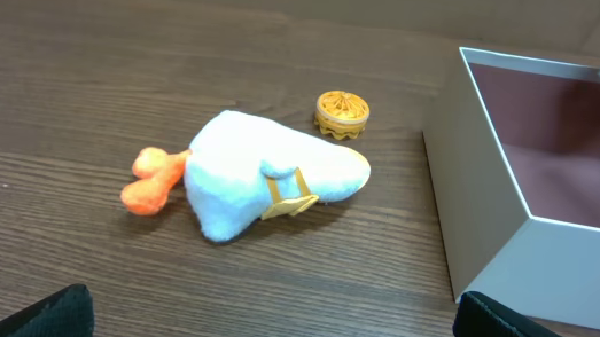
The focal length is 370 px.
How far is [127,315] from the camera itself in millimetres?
216

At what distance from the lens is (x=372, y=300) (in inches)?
9.66

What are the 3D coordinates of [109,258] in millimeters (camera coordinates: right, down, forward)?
(-128, 61, 242)

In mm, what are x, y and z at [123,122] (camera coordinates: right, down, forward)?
(-168, -44, 344)

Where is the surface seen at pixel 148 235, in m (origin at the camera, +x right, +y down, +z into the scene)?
(-0.108, 0.048, 0.259)

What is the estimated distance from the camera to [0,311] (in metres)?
0.207

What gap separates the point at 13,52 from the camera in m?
0.411

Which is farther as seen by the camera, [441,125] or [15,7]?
[15,7]

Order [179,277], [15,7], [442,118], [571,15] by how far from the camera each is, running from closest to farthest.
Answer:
[179,277], [442,118], [15,7], [571,15]

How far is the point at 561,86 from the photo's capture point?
340mm

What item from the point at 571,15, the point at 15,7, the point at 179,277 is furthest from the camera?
the point at 571,15

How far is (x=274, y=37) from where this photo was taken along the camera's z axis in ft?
1.663

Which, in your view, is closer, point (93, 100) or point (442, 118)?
point (442, 118)

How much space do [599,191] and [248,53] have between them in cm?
39.2

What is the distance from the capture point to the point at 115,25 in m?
0.482

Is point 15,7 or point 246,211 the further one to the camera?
point 15,7

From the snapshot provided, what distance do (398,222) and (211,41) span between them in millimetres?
337

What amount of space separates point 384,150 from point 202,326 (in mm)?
227

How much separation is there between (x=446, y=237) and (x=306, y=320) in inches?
4.86

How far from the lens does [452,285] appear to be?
0.851 feet

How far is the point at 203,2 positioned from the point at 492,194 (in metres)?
0.508

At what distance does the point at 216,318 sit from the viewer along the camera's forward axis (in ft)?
0.731

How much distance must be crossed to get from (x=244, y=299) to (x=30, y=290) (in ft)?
0.437
